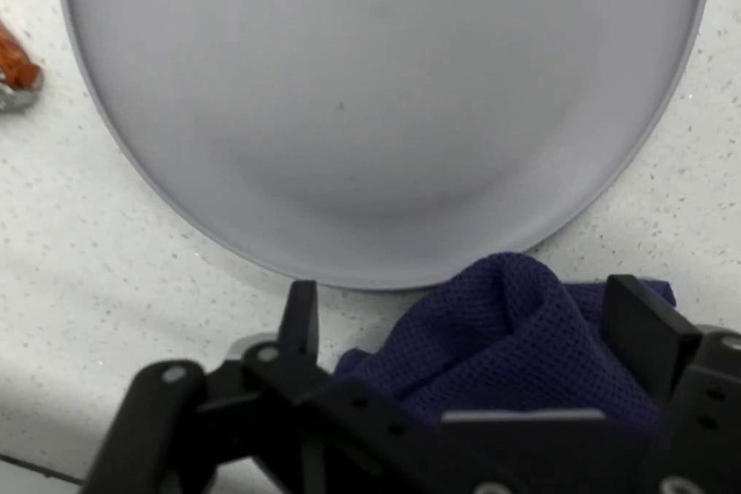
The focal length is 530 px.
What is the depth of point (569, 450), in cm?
8.5
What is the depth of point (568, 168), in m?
0.27
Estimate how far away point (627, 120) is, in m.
0.25
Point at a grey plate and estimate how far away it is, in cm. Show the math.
Pixel: (380, 127)
Edge pixels: (115, 136), (646, 136)
Size in pixels = 646 - 115 = 531 px
Real size ≈ 24.6 cm
Distance = focal length * real size / size in pixels = 530 * 24.6 / 531 = 24.6 cm
